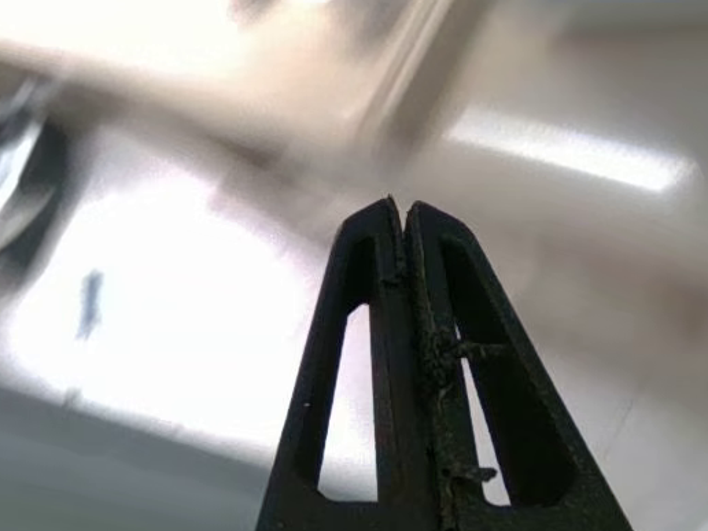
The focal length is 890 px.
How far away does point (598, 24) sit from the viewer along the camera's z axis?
546mm

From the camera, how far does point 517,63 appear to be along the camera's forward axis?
586 mm

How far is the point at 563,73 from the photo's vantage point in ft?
1.83

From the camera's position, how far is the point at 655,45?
0.52 meters
